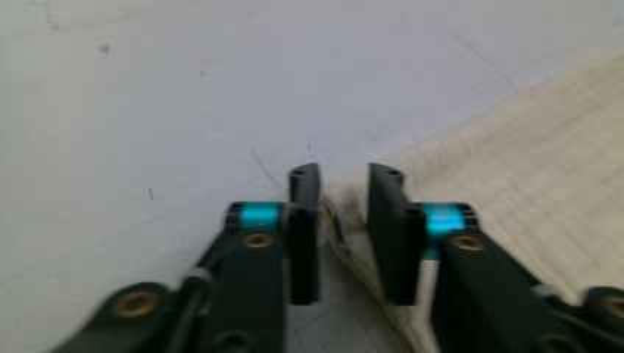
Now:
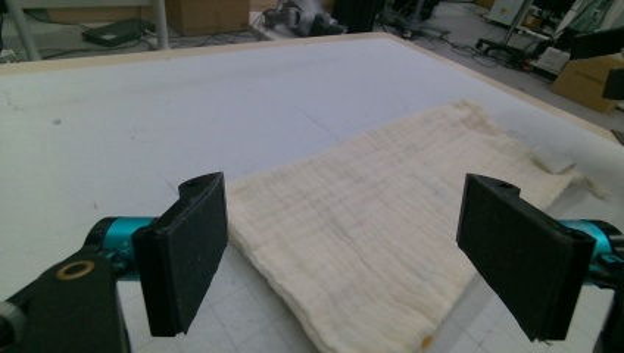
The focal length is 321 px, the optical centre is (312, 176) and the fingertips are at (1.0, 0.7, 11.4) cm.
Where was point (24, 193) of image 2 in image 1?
[59, 166]
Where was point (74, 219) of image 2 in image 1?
[122, 218]
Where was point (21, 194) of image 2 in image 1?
[56, 168]
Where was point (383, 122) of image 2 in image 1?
[582, 52]
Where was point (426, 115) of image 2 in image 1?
out of view
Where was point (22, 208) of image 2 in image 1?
[57, 191]
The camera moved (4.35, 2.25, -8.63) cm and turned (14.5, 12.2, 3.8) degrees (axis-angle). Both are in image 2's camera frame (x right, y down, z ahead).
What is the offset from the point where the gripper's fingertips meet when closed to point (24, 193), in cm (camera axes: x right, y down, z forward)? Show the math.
In image 1: (59, 166)
Lens distortion: small
Without the rotation = (59, 166) rotated by (-14.5, -12.2, -3.8) degrees = (-87, 281)
Shift in x = -87 - 24 = -111 px
Pixels from centre = -87 - 312 = -399 px
Depth = (focal length * move right - pixels from centre * move ahead) / shift = (321 * 4.35 - (-399) * (-8.63)) / (-111) = (1396.35 - 3443.37) / (-111) = -2047.02 / (-111) = 18.4 cm
Right of the camera: about -16.7 cm
Down from the camera: about 1.0 cm
Offset = (right, down, depth) - fingertips = (-16.7, 1.0, 18.4) - (1.0, 0.7, 11.4) = (-17.7, 0.3, 7.0) cm
Is that point where the fingertips would close? no
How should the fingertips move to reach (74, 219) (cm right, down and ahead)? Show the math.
In image 1: (122, 218)
Lens distortion: small
Without the rotation = (122, 218) rotated by (-14.5, -12.2, -3.8) degrees = (-1, 341)
Shift in y = 341 - 219 = 122 px
Pixels from centre = 341 - 176 = 165 px
Depth = (focal length * move down - pixels from centre * move ahead) / shift = (321 * 2.25 - 165 * (-8.63)) / 122 = (722.25 - (-1423.95)) / 122 = 2146.2 / 122 = 17.6 cm
Right of the camera = (x - centre x) * depth / focal length = (74 - 312) * 17.6 / 321 = -13.0 cm
Down from the camera = (y - centre y) * depth / focal length = (219 - 176) * 17.6 / 321 = 2.4 cm
Offset = (right, down, depth) - fingertips = (-13.0, 2.4, 17.6) - (1.0, 0.7, 11.4) = (-14.0, 1.7, 6.2) cm
Is that point where the fingertips would close? no
